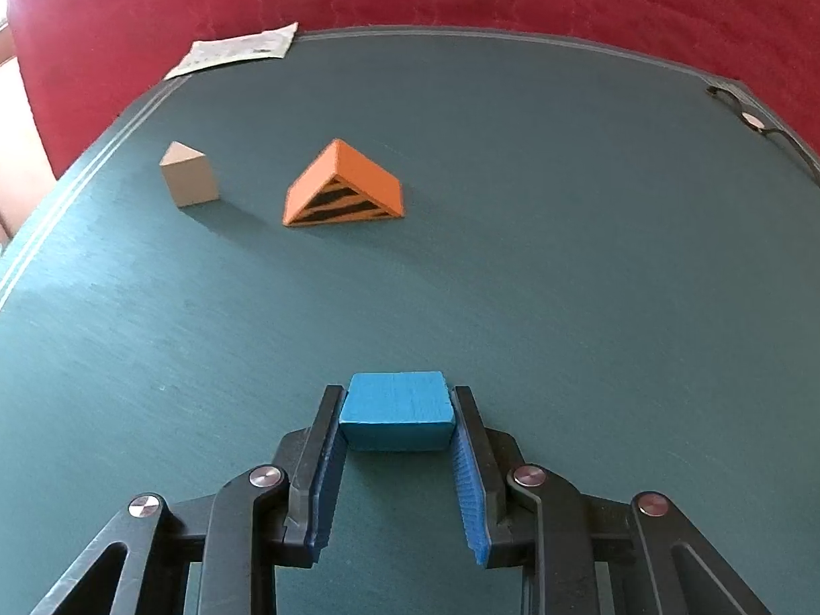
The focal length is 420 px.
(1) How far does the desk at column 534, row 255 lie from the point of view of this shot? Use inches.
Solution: 6.9 inches
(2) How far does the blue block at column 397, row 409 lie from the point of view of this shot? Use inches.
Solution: 4.2 inches
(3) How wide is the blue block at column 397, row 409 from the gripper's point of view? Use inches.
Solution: 1.2 inches
